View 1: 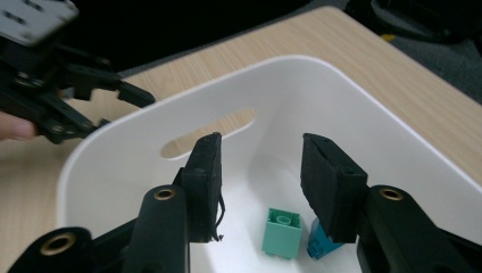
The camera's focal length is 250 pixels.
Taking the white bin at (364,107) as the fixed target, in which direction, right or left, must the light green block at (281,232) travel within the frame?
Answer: Right
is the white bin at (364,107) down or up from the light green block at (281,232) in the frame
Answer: Up
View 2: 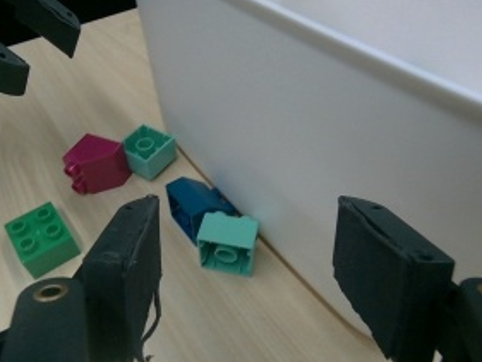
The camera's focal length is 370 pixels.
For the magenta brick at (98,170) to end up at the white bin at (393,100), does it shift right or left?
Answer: Right
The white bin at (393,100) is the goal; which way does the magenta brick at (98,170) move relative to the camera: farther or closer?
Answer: Closer
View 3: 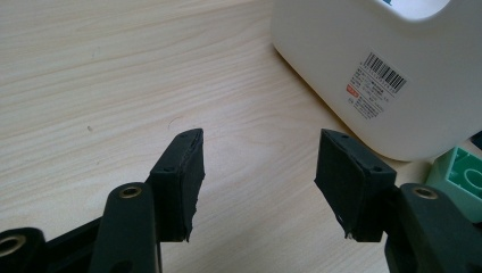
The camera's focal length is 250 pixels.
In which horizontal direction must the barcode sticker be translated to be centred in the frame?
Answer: Left
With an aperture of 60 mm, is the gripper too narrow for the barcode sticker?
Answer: Nope
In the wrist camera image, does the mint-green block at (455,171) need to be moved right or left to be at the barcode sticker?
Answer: Left
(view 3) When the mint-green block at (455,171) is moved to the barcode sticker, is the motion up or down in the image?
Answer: Up
